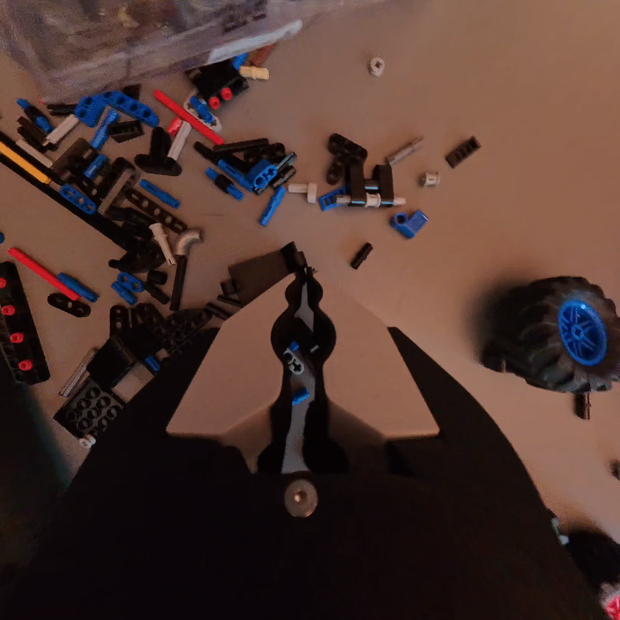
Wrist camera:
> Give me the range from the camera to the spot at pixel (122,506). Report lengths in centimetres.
About 5.2 centimetres.
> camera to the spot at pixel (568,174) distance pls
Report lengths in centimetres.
I'd estimate 16.3 centimetres.
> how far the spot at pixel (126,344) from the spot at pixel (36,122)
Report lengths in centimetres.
The distance is about 13.7 centimetres.
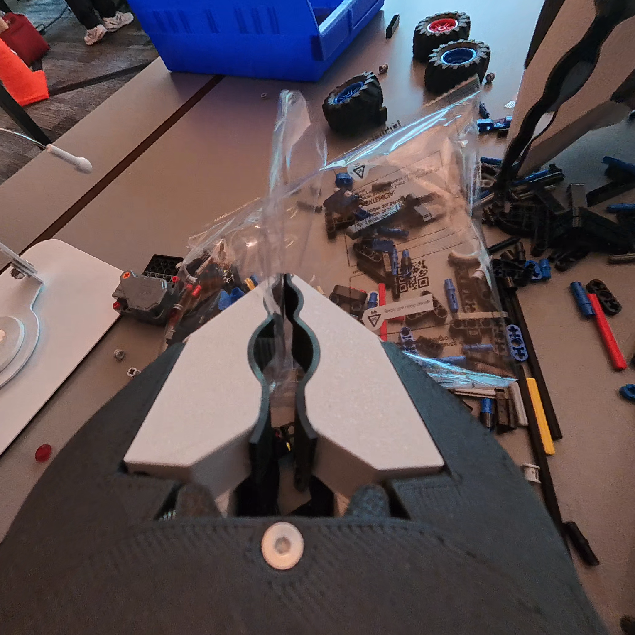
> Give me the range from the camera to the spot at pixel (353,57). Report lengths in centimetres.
About 41.4 centimetres.
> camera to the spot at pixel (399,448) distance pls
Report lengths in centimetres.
I'd estimate 6.9 centimetres.
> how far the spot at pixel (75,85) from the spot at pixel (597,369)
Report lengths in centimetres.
The distance is about 345.1 centimetres.
